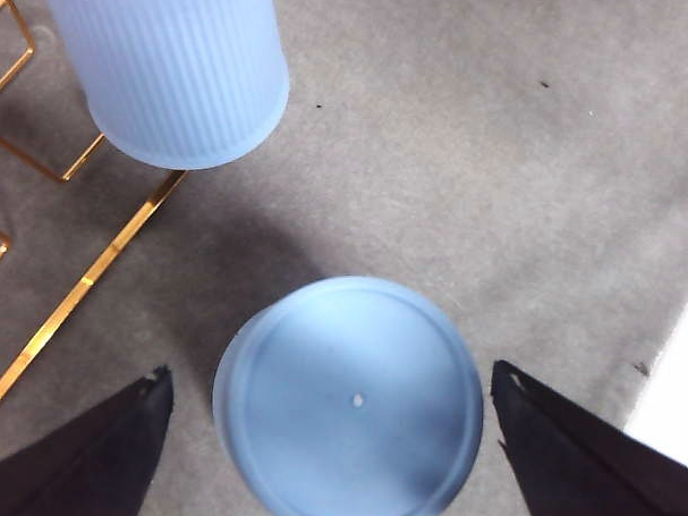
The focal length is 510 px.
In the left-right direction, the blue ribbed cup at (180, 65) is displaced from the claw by 0.050 meters to the left.
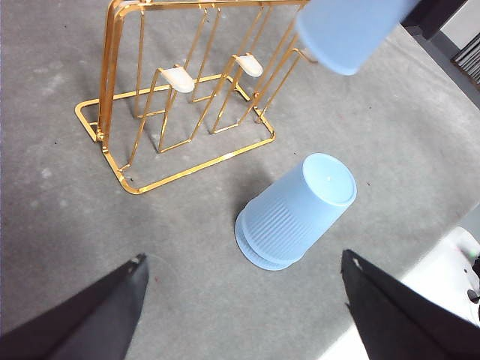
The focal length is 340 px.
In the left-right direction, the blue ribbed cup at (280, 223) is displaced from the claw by 0.032 meters to the right.
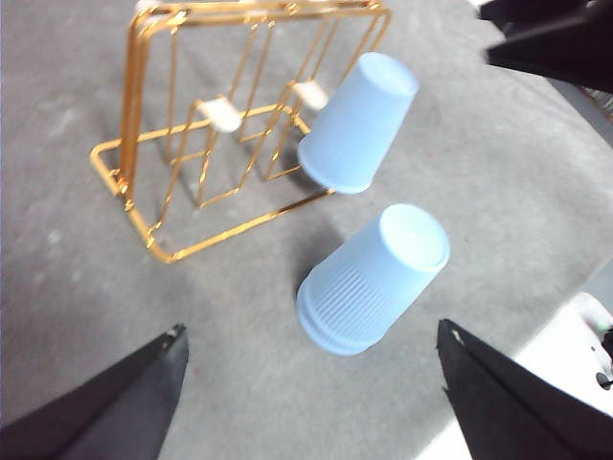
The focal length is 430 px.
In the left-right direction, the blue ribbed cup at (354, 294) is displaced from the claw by 0.029 meters to the right.
